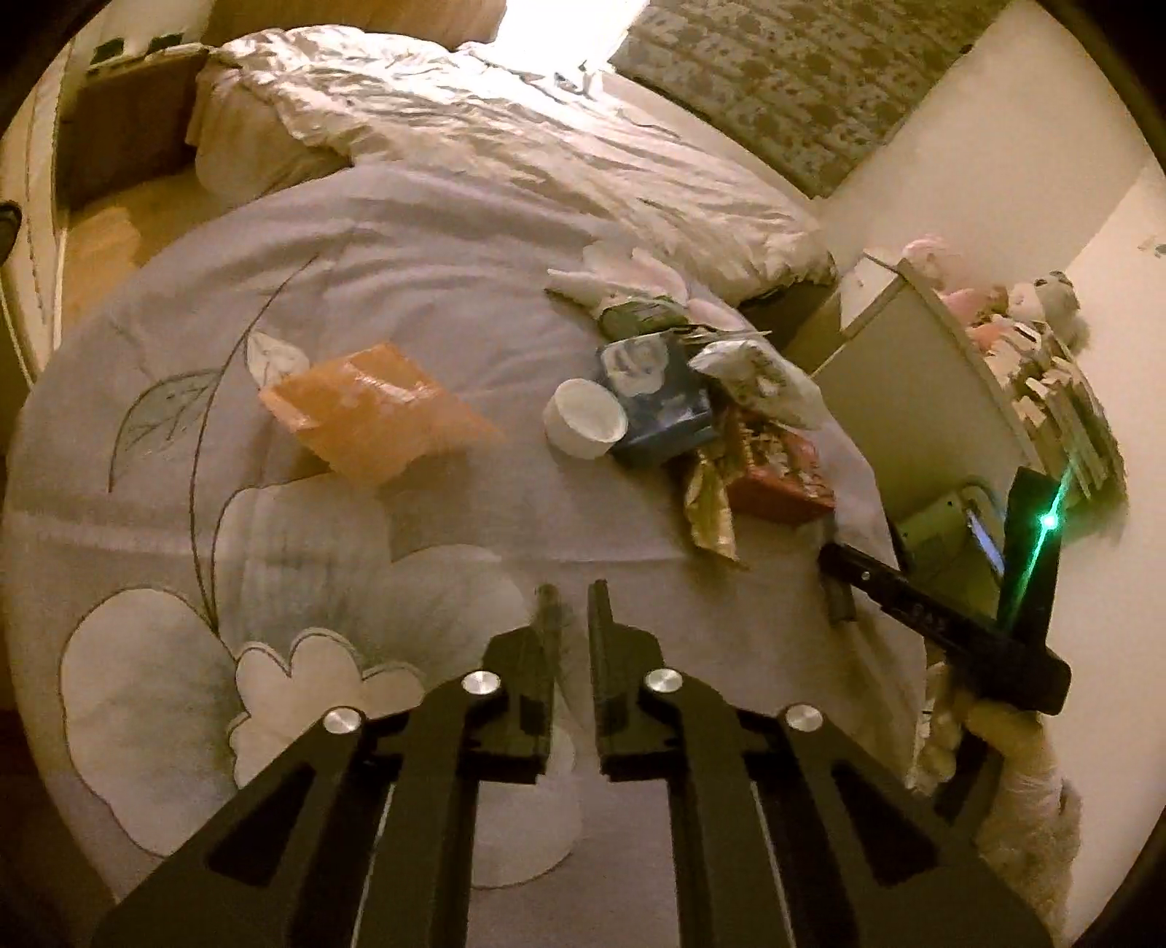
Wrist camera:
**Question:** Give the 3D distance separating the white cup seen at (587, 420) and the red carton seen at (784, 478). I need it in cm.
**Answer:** Just about 11.2 centimeters.

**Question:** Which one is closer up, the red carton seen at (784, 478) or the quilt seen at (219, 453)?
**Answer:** The quilt sits closer.

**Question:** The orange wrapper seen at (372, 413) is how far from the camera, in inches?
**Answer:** It's 5.4 inches away.

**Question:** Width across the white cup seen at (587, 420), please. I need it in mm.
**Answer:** It's about 35 millimeters across.

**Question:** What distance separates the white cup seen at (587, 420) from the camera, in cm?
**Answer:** Roughly 19.6 centimeters from the viewpoint.

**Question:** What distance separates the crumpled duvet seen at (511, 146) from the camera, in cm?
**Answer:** 62.4 centimeters, roughly.

